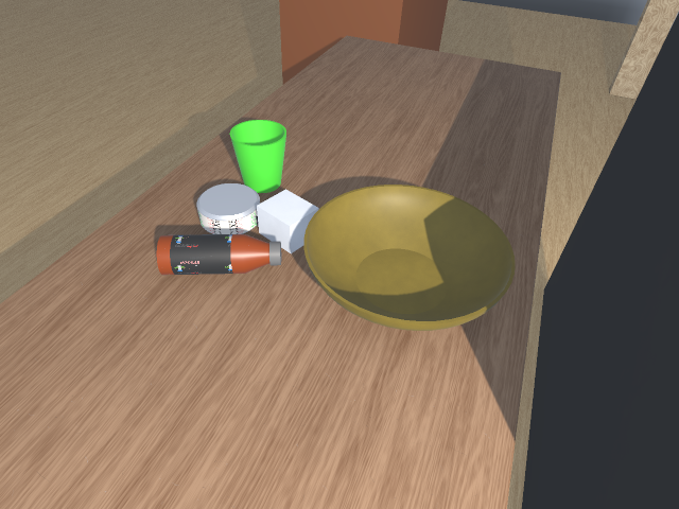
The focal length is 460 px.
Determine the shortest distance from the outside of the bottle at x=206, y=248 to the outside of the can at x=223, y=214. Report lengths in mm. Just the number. 34
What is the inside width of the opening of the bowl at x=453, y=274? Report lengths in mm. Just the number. 233
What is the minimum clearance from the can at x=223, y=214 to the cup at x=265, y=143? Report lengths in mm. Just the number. 25
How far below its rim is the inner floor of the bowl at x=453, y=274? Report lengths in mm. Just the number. 59
